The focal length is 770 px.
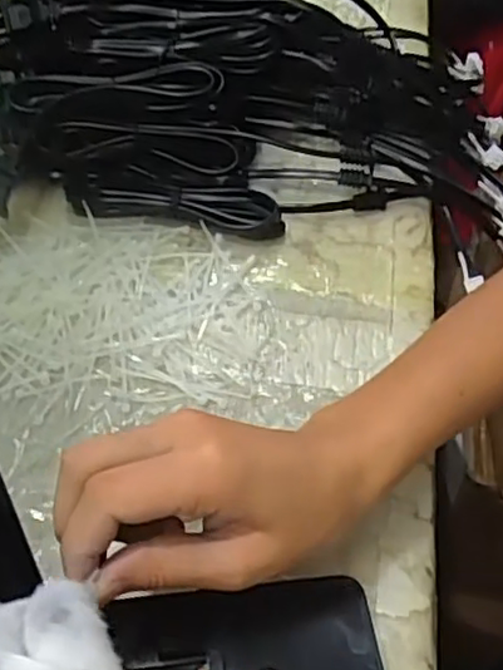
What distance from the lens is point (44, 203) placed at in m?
0.522

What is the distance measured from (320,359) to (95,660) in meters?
0.259

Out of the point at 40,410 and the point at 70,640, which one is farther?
the point at 40,410

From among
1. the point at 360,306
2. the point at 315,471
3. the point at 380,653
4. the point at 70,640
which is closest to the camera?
the point at 70,640

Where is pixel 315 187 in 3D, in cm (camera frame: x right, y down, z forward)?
(4.4, -10.2, 53.9)

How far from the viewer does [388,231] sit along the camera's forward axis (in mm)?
518

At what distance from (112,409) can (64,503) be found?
0.139 meters

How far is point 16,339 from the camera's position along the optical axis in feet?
1.446

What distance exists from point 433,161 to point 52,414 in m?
0.330

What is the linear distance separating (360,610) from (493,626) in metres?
0.632

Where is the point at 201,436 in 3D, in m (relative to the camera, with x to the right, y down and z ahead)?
(-0.019, 0.038, 0.286)

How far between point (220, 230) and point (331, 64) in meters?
0.145

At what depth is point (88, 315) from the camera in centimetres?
44.9

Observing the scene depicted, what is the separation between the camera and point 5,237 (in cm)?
48.2

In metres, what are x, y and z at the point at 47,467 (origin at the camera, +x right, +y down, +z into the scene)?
(-0.106, 0.068, 0.391)

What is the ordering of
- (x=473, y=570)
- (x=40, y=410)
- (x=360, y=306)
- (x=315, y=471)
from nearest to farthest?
(x=315, y=471)
(x=40, y=410)
(x=360, y=306)
(x=473, y=570)

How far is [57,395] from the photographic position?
41.8 centimetres

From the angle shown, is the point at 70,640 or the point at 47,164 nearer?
the point at 70,640

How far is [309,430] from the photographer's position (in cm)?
32.9

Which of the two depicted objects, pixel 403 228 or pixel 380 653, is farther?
pixel 403 228

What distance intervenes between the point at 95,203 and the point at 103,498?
283 mm

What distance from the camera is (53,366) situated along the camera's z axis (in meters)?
0.427

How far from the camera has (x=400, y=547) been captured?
0.369 meters
